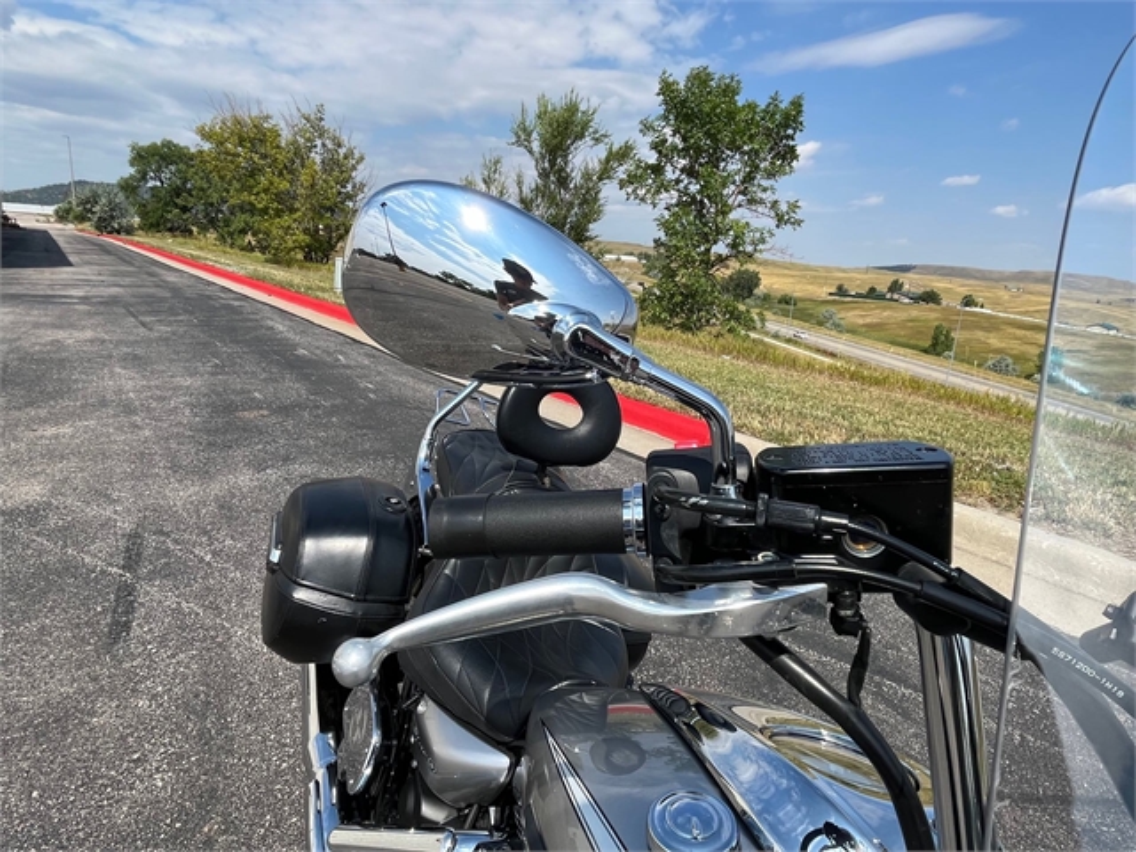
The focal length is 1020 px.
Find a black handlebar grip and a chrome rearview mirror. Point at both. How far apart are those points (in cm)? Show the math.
Black handlebar grip: at (528, 524), depth: about 61.2 cm
Chrome rearview mirror: at (499, 302), depth: about 61.9 cm
Offset in the image plane: about 13.5 cm
Depth offset = 61.9 - 61.2 = 0.7 cm
Straight-line distance = sqrt(offset in the image plane^2 + depth offset^2) = sqrt(13.5^2 + 0.7^2) = 13.5 cm
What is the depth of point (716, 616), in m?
0.594
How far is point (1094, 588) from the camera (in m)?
0.579
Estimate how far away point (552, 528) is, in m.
0.610
